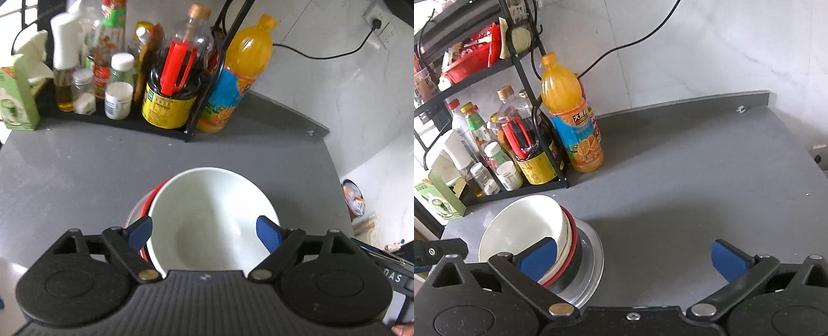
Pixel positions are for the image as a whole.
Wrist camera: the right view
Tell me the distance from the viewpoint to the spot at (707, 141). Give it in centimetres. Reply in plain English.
Depth: 56.1 cm.

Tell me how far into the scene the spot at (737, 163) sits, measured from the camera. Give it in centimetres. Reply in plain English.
I'd estimate 48.3 cm.

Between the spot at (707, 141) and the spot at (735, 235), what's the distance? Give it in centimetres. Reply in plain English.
They're about 26.7 cm apart.

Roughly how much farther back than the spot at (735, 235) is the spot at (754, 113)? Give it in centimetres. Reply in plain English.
It's 24.3 cm deeper.

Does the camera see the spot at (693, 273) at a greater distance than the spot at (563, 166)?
Nope

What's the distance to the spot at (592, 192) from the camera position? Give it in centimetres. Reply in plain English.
The spot at (592, 192) sits about 52.4 cm away.

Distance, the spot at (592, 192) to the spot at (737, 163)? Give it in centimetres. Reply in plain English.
My estimate is 32.5 cm.

